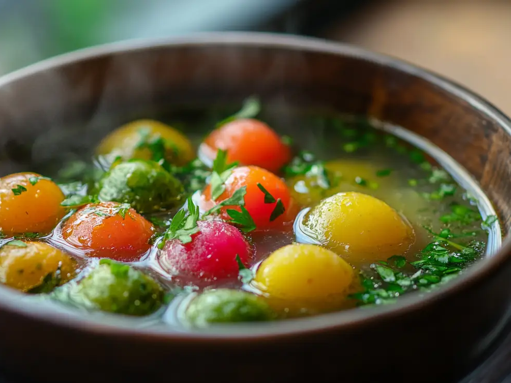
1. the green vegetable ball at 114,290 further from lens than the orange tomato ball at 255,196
Nope
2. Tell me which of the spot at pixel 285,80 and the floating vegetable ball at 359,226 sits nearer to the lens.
The floating vegetable ball at 359,226
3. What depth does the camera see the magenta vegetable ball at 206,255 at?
Around 25.2 centimetres
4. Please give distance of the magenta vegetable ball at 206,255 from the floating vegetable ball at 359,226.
Around 4.5 centimetres
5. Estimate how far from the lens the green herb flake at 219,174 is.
Around 28.6 centimetres
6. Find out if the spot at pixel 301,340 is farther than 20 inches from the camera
Nope
